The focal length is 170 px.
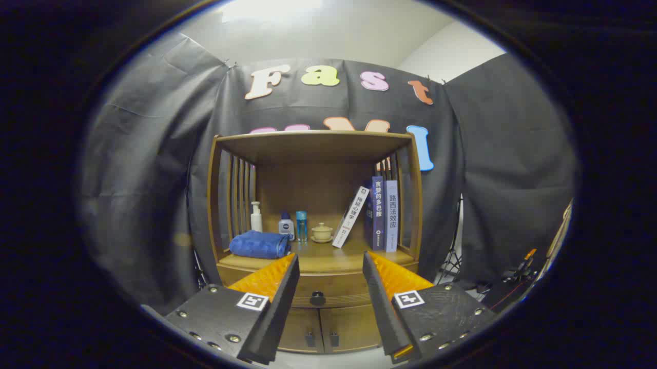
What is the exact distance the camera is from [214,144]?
1.220 ft

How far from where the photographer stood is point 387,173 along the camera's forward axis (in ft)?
2.010

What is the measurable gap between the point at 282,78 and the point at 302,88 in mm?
189

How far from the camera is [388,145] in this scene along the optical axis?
49.5 centimetres

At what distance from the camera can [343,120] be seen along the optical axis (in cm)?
83.9

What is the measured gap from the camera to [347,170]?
2.445 ft

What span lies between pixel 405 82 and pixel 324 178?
1.101 metres

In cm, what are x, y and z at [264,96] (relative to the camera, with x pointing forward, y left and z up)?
(79.5, 41.3, 65.4)

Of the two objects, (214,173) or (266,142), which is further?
(266,142)

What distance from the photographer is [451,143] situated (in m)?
0.882

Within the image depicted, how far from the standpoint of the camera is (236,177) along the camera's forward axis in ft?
1.687

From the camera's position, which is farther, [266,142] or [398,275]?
[266,142]

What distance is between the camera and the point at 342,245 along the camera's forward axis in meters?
0.582

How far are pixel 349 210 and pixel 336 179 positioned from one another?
22.9 cm

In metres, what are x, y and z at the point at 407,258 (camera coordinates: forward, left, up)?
(0.399, -0.206, -0.213)

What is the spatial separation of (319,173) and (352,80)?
793 mm

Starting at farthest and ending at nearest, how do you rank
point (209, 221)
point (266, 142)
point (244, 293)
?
point (266, 142) → point (209, 221) → point (244, 293)

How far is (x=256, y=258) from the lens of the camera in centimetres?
41.6

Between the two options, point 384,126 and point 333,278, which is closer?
point 333,278

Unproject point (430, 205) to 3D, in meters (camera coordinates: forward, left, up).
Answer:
(0.830, -0.551, -0.089)

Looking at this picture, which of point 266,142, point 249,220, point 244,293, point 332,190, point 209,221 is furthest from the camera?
point 332,190

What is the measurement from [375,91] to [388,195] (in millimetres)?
870

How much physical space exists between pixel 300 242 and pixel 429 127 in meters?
1.094
